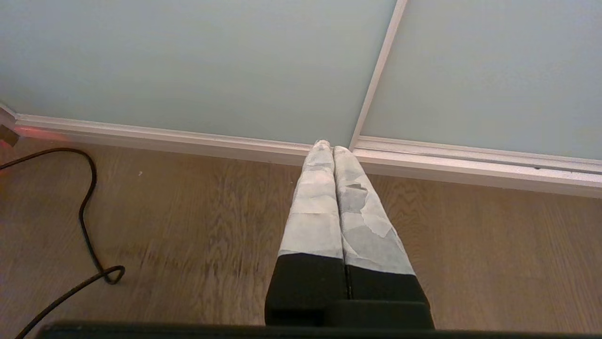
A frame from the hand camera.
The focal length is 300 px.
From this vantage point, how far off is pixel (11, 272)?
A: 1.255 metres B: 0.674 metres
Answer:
B
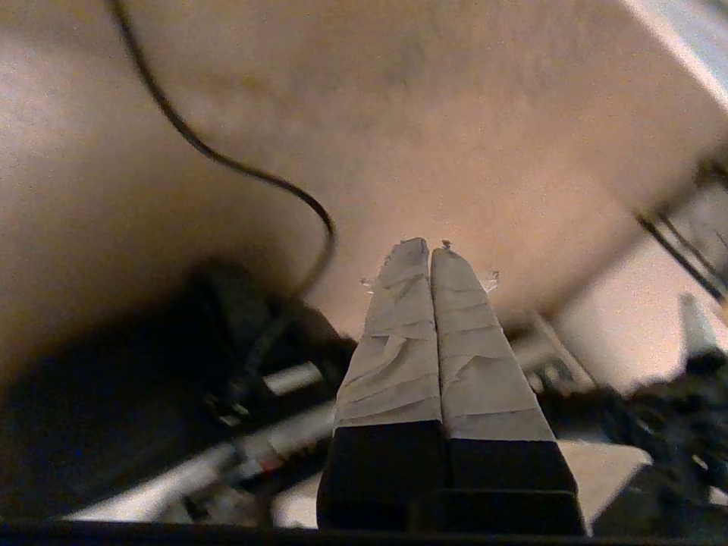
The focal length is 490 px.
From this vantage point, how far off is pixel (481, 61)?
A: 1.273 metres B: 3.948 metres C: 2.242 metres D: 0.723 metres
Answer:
D
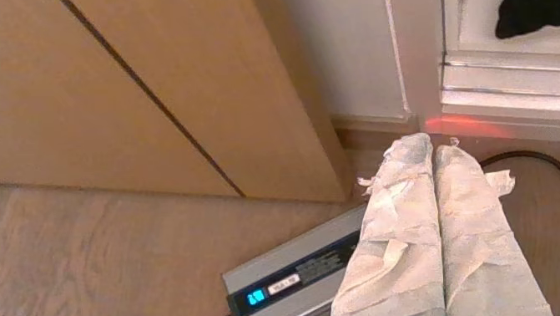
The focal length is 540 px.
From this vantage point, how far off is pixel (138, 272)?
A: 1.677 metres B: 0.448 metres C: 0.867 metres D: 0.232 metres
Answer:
C
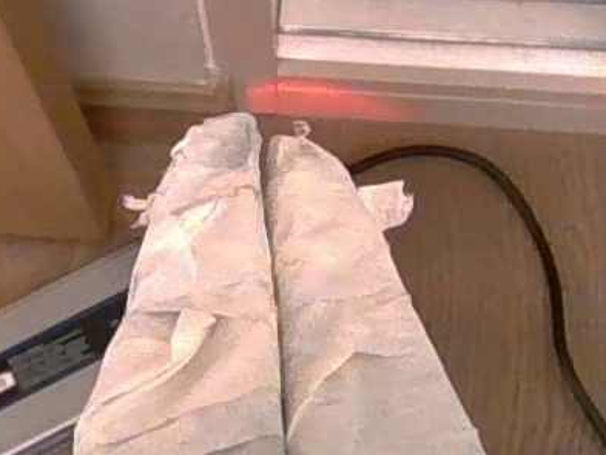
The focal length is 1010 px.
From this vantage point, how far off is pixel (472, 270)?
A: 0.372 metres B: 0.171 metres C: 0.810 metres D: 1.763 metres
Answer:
C
